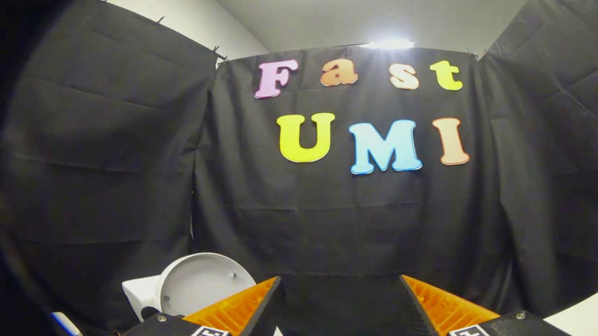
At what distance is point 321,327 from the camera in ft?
3.044

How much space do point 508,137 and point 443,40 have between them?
8.475ft

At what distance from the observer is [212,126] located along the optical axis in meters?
1.453

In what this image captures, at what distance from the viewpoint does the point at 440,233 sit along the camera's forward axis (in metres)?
0.911

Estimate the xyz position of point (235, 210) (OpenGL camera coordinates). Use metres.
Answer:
(-0.349, -0.256, -1.229)

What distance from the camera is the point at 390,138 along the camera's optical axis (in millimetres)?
1159

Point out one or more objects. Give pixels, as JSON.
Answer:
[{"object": "white tank", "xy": [140, 294]}]

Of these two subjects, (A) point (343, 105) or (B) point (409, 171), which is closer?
(B) point (409, 171)

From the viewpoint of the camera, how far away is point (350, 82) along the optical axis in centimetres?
138.9

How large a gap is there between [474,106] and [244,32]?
3176 mm

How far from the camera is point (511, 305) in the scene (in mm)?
516

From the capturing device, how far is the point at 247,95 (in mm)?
1520

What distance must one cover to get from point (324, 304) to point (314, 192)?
64.5cm

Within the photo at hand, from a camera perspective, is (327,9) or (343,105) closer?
(343,105)

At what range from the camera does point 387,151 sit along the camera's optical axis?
1.139 m

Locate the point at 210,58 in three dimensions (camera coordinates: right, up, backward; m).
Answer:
(-0.780, 1.024, -1.670)

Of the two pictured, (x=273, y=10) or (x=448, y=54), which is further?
(x=273, y=10)

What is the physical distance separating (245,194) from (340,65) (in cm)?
112.3
